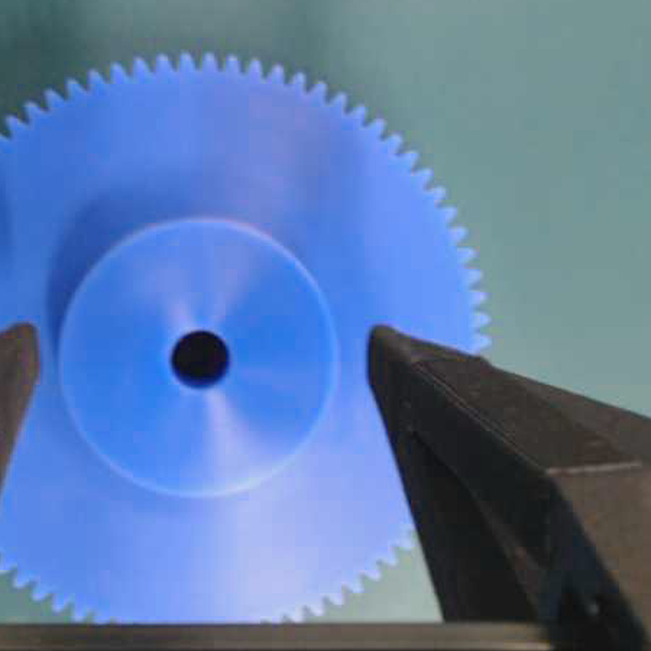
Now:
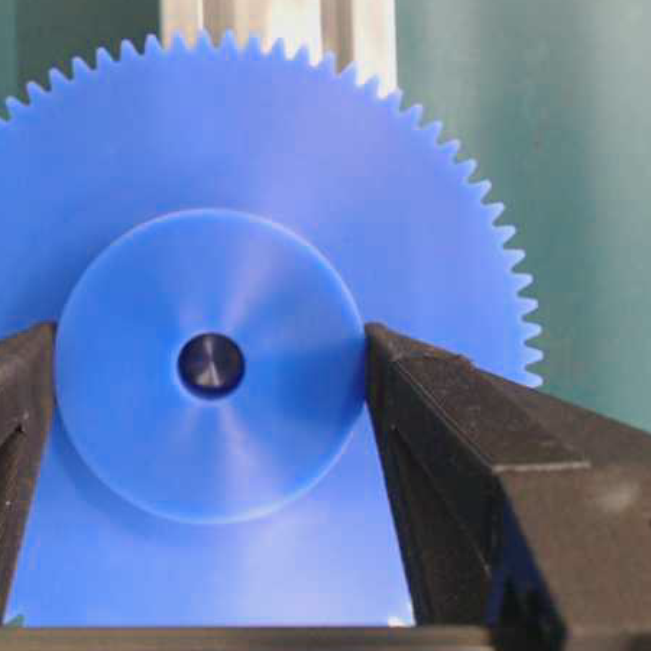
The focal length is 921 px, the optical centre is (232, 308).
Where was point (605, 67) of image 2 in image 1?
out of view
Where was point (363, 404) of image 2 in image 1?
moved
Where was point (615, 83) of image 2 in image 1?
out of view
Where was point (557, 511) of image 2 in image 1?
on the gripper
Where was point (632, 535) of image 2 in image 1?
on the gripper
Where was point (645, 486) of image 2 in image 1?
on the gripper
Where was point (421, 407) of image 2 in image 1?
on the gripper
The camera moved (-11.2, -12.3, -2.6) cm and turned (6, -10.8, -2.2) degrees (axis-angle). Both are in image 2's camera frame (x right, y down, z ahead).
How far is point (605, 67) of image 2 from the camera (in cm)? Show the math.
In image 1: out of view, so can't triangulate
Depth ≈ 22.7 cm
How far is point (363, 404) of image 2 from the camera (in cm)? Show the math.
In image 1: it moved, so can't triangulate
Depth ≈ 15.9 cm
